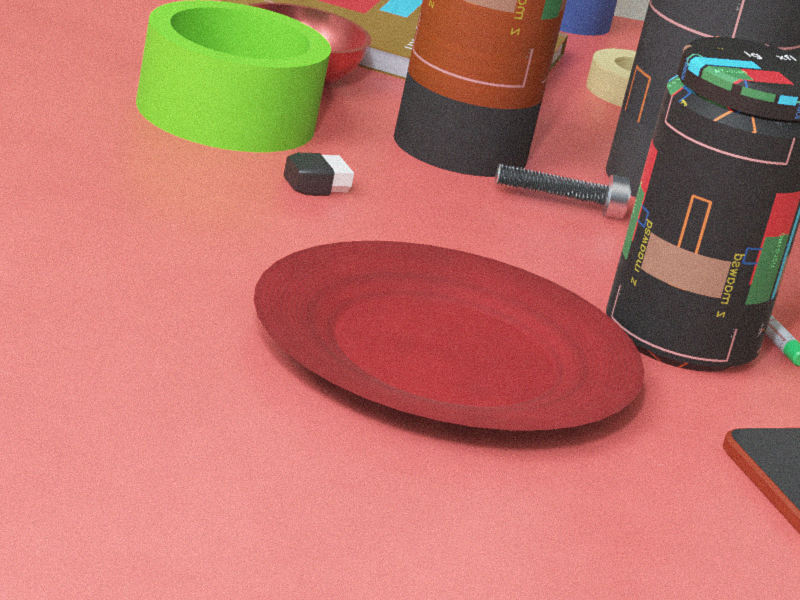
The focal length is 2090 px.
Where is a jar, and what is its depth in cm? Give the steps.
Pixel: (714, 208)
Edges: (675, 366), (763, 44)
Size in pixels = √((763 - 675)² + (366 - 44)²) = 334 px
Actual size ≈ 15.3 cm
Distance = focal length × actual size / size in pixels = 2090 × 15.3 / 334 = 95.7 cm
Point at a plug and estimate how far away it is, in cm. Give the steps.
Pixel: (317, 174)
Edges: (284, 174), (353, 174)
Size in pixels = 353 - 284 = 69 px
Actual size ≈ 3.5 cm
Distance = focal length × actual size / size in pixels = 2090 × 3.5 / 69 = 106.0 cm
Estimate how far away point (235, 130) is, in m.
1.09
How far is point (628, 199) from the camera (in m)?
1.11
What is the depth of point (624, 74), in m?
1.29
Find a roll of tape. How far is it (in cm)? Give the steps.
Pixel: (228, 84)
Edges: (143, 58), (321, 94)
Size in pixels = √((321 - 143)² + (94 - 58)²) = 182 px
Actual size ≈ 9.6 cm
Distance = focal length × actual size / size in pixels = 2090 × 9.6 / 182 = 110.2 cm
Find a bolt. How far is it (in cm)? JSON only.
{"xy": [571, 188], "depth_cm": 111.0}
